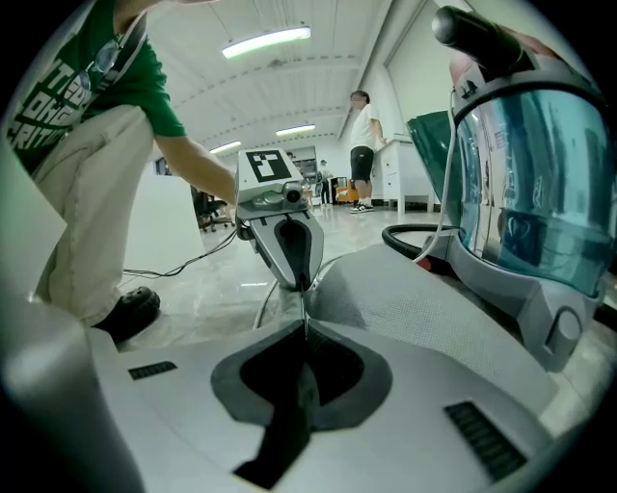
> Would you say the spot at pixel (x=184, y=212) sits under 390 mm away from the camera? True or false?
False
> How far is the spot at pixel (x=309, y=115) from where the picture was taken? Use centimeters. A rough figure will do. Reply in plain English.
The distance from the camera to the spot at pixel (x=309, y=115) is 332 cm.
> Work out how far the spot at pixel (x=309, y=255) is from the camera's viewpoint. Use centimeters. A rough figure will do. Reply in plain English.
From the viewpoint of this photo, the spot at pixel (x=309, y=255) is 18 cm away.
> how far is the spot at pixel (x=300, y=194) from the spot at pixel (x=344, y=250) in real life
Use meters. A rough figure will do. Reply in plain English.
The actual distance between the spot at pixel (x=344, y=250) and the spot at pixel (x=300, y=194) is close to 0.36 m.
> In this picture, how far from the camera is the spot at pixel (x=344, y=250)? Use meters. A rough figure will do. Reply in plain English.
From where the picture was taken, the spot at pixel (x=344, y=250) is about 0.51 m away.
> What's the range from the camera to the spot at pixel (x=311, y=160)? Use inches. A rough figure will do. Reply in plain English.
The spot at pixel (x=311, y=160) sits 186 in from the camera.
